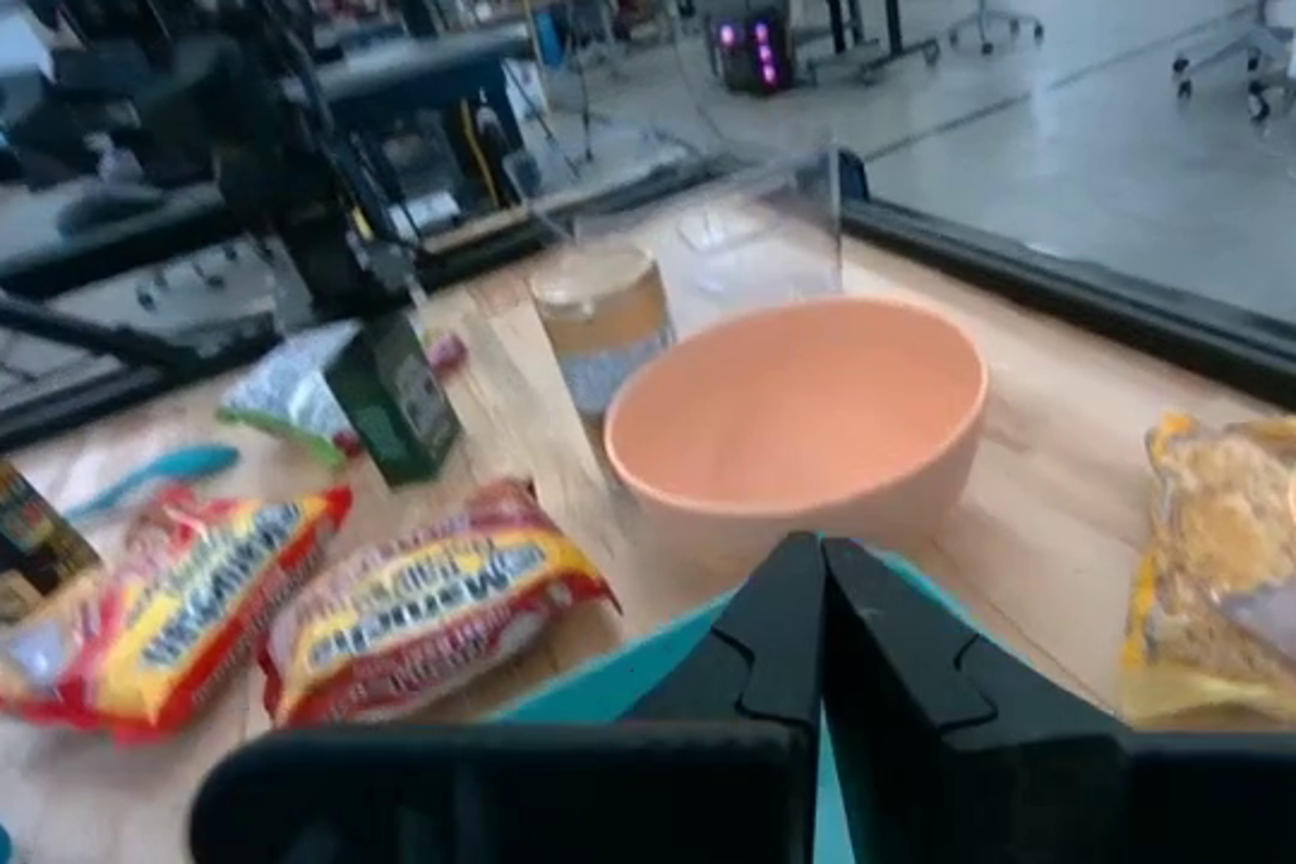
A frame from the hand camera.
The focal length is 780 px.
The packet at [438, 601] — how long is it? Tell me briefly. Looks like 132 millimeters.
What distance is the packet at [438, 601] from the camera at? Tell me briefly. It's about 275 millimeters away.
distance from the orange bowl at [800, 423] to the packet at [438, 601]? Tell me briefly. I get 178 millimeters.
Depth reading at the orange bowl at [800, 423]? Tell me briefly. The depth is 372 millimeters.
